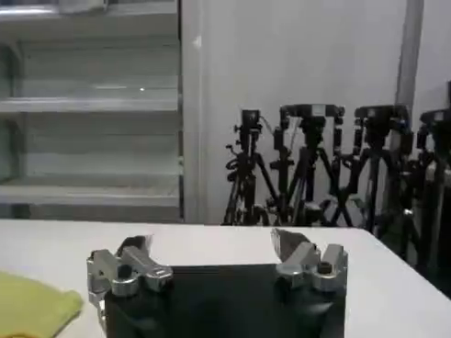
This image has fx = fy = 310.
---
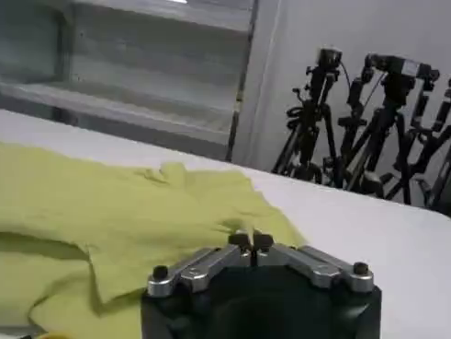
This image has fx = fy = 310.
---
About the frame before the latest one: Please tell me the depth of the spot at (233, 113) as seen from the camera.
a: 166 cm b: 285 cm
a
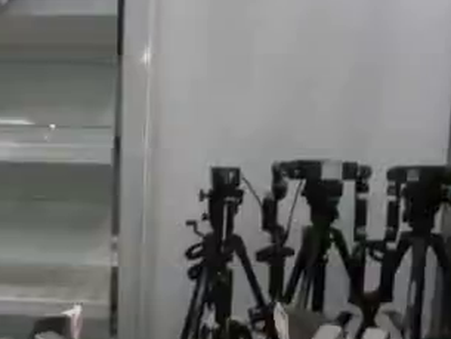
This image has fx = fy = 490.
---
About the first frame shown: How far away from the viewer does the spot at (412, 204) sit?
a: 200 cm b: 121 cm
b
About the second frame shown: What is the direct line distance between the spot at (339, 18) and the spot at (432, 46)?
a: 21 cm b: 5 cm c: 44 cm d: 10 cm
c
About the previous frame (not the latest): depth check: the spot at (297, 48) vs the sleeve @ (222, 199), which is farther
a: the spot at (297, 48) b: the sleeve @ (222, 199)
a
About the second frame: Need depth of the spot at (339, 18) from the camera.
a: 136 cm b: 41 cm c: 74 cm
a
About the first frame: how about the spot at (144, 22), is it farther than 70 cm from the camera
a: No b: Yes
b
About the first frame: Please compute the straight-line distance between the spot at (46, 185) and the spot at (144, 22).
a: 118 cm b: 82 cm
b
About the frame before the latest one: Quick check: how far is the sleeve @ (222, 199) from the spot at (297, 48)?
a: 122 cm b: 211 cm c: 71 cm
a
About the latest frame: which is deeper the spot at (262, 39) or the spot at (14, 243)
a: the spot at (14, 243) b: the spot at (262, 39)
b
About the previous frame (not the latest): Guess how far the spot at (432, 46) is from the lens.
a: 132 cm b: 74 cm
a
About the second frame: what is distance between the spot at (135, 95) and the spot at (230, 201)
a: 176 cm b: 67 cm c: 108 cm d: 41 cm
c
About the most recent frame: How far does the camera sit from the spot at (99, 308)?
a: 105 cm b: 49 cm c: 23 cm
a
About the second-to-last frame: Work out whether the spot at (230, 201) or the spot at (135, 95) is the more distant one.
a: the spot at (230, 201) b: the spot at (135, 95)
b
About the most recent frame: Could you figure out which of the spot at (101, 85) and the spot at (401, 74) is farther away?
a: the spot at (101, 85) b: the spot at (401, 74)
b
